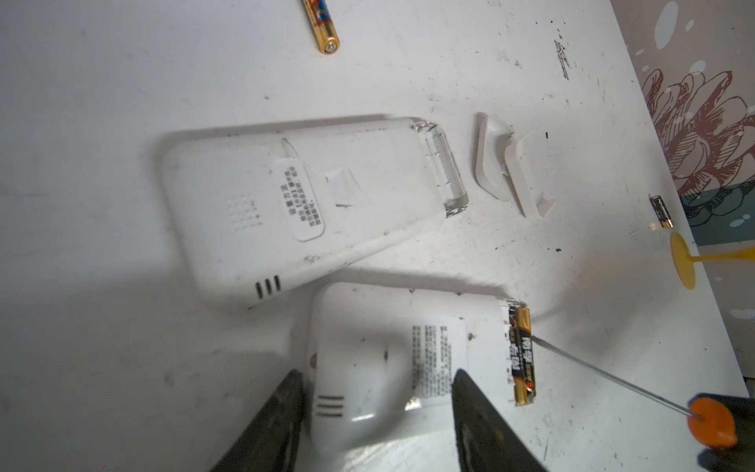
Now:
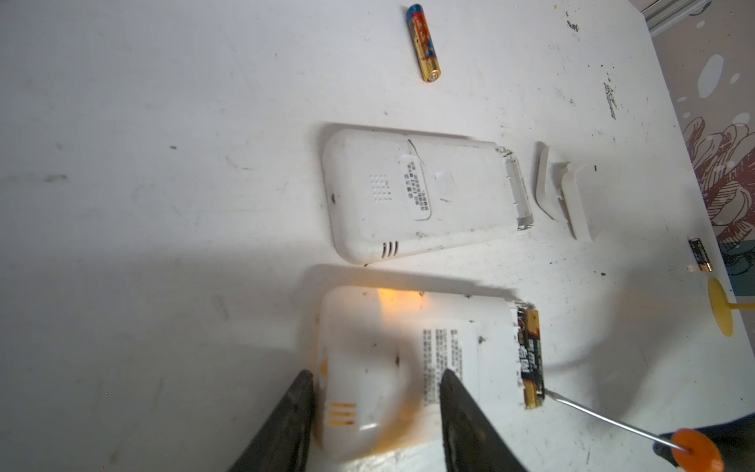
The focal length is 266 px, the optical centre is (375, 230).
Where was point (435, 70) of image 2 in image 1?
[332, 37]
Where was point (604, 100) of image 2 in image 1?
[555, 59]
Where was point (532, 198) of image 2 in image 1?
[470, 177]
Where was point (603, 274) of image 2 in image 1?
[558, 250]
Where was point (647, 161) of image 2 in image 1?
[604, 121]
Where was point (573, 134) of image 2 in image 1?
[520, 100]
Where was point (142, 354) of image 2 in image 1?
out of view
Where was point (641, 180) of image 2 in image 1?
[598, 142]
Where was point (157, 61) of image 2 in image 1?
out of view
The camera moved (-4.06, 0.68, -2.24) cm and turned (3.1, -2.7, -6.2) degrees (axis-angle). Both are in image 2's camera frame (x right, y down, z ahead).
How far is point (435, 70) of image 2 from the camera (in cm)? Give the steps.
In image 1: (332, 37)
Lens distortion: small, but non-square pixels can throw off triangulation
Estimated depth ≈ 15.4 cm
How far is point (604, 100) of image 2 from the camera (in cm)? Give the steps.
In image 1: (555, 59)
Lens distortion: small, but non-square pixels can throw off triangulation
Estimated depth ≈ 30.8 cm
